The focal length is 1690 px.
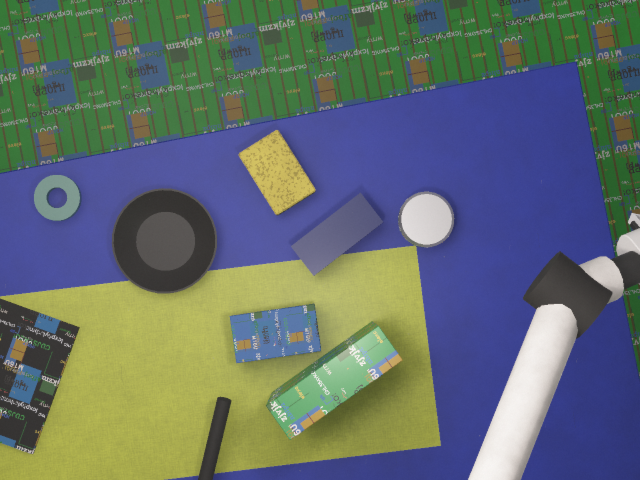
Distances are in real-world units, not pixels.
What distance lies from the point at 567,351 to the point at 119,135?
149.7 centimetres

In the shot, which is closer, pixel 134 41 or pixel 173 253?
pixel 173 253

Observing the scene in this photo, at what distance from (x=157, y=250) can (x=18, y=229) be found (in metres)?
0.218

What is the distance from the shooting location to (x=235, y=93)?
3.477m

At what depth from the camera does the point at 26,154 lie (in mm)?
3474

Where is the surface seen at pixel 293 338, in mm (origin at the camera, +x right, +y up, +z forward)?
(-40, -148, 2537)

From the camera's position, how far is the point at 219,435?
2544 mm

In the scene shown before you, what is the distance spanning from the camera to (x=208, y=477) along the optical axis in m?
2.554

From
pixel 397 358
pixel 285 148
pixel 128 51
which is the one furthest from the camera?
pixel 128 51

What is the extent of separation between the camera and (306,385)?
7.589 feet

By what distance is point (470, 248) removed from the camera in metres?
2.615

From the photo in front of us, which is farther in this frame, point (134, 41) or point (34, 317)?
point (134, 41)

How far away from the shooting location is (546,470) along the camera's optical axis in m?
2.606

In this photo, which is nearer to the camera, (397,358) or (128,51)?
(397,358)

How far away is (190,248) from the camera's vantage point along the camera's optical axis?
2.611 meters

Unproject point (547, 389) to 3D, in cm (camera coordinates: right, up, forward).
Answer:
(29.5, -19.4, 219.7)

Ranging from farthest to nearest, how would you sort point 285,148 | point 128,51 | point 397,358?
point 128,51
point 285,148
point 397,358

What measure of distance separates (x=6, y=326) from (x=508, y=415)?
0.842 m

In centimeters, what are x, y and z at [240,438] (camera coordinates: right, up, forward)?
(-12.2, -30.6, 260.7)

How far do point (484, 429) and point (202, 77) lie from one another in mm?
1180

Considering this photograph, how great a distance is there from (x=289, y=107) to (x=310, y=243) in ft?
3.131

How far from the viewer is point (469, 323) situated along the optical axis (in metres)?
2.612

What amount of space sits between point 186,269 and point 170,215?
8.7 cm
